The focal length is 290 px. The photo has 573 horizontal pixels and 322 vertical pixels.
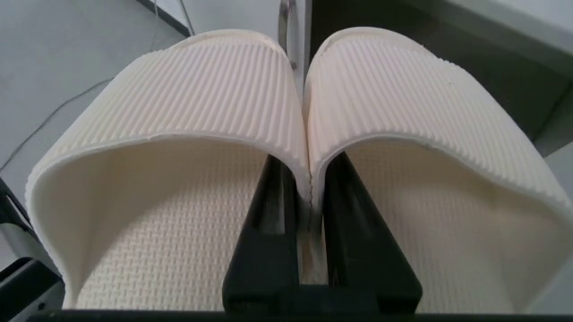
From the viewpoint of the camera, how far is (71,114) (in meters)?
1.283
